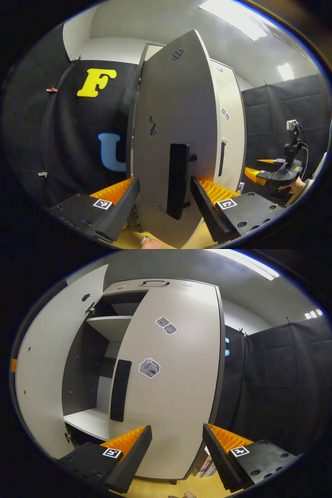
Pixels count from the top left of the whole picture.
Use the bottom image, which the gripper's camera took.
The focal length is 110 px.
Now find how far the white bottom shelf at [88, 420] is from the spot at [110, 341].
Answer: Just about 46.8 centimeters.
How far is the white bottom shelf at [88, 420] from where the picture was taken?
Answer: That's 32.7 centimeters.
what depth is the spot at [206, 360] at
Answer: Close to 26.0 centimeters.
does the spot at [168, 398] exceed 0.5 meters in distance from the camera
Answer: no
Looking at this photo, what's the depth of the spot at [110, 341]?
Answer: 54.6 centimeters or so.
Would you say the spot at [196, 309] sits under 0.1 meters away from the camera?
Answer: no
